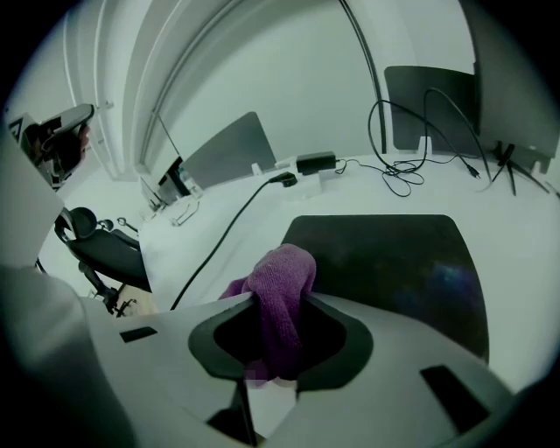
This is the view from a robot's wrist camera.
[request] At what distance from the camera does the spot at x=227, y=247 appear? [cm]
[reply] That's 24.9 centimetres.
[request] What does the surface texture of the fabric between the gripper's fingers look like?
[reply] Soft and fuzzy, like terry cloth.
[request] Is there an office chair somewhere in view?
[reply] Yes, on the left.
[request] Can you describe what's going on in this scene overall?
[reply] A gripper is holding a purple cloth over a white desk with a dark, flat panel on it. Black cables and a small tripod sit toward the back of the desk, against a pale wall. A black office chair stands off to the left.
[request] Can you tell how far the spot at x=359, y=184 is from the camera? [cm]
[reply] Roughly 25.6 centimetres.
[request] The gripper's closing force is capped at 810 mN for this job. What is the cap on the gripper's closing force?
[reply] The closing force is capped at 810 mN.
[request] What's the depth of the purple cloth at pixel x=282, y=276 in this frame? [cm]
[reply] Depth: 9.7 centimetres.
